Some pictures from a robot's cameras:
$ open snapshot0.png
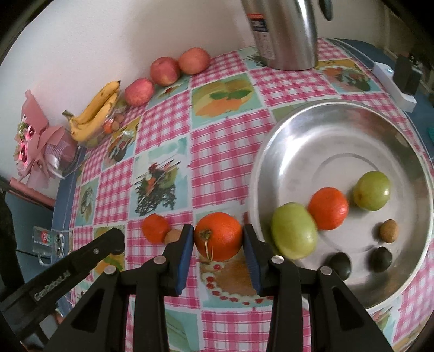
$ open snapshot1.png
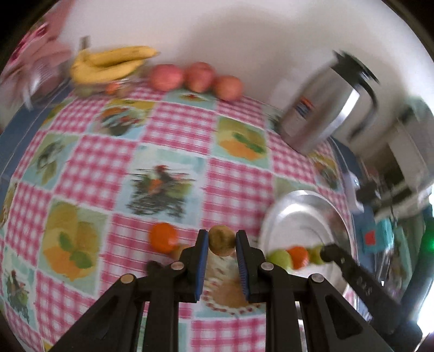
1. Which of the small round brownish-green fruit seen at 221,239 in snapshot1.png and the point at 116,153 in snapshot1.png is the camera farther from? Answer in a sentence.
Out of the small round brownish-green fruit seen at 221,239 in snapshot1.png and the point at 116,153 in snapshot1.png, the one further from the camera is the point at 116,153 in snapshot1.png.
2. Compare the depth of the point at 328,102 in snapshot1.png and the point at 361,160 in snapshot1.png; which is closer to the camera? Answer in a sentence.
Of the point at 328,102 in snapshot1.png and the point at 361,160 in snapshot1.png, the camera is closer to the point at 328,102 in snapshot1.png.
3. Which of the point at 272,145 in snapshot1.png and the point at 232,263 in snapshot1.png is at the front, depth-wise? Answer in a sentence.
Between the point at 272,145 in snapshot1.png and the point at 232,263 in snapshot1.png, the lens is nearest to the point at 232,263 in snapshot1.png.
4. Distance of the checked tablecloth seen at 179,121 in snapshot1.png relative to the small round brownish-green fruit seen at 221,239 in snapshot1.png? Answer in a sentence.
The small round brownish-green fruit seen at 221,239 in snapshot1.png and the checked tablecloth seen at 179,121 in snapshot1.png are 24.8 centimeters apart.
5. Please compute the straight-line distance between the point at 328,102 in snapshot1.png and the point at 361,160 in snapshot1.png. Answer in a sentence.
distance from the point at 328,102 in snapshot1.png to the point at 361,160 in snapshot1.png is roughly 48.1 centimeters
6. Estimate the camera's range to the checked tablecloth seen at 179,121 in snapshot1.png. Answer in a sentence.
The checked tablecloth seen at 179,121 in snapshot1.png appears at a camera distance of 29.0 centimeters.
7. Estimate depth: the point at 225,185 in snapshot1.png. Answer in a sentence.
The distance between the lens and the point at 225,185 in snapshot1.png is 26.2 centimeters.
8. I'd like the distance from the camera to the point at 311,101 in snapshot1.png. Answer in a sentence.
Looking through the camera, the point at 311,101 in snapshot1.png is about 26.7 centimeters away.
